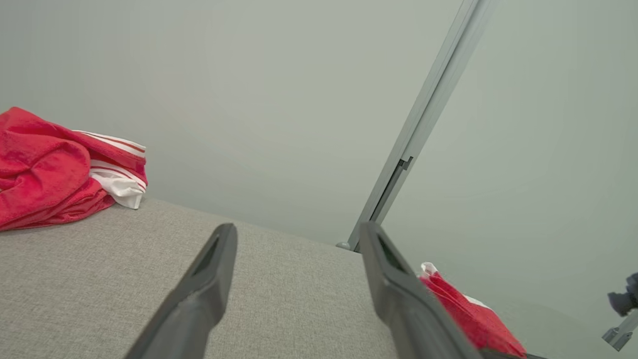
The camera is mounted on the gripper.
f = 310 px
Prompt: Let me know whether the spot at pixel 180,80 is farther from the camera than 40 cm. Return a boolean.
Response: true

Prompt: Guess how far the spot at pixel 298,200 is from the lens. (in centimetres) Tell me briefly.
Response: The spot at pixel 298,200 sits about 71.7 cm away.

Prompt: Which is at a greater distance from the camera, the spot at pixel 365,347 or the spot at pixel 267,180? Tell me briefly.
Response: The spot at pixel 267,180 is the farther one.

